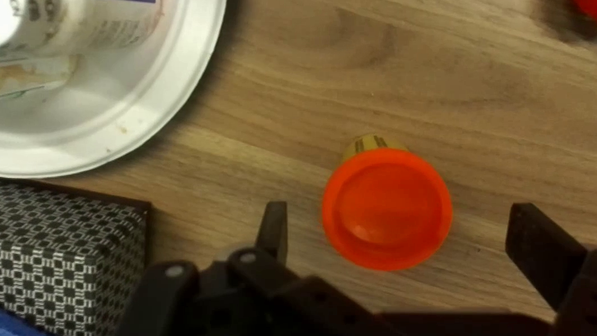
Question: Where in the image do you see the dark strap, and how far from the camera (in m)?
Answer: This photo doesn't show any dark strap.

Question: Tell me if point [420, 241] is nearer to the camera than 0.3 m. Answer yes or no.
Answer: yes

Question: is the orange lid further away than 0.1 m from cam
Answer yes or no.
Answer: yes

Question: how far is it point [221, 101] to point [293, 162]
Reply in plain English.
Answer: I get 0.048 m.

